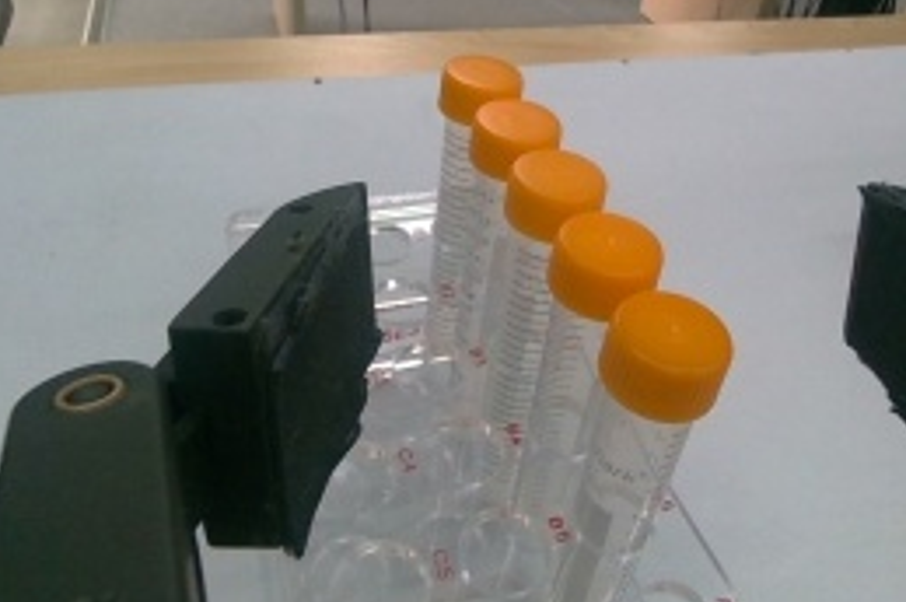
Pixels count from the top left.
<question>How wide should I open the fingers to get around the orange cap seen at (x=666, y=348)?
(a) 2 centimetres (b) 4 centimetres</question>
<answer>(a)</answer>
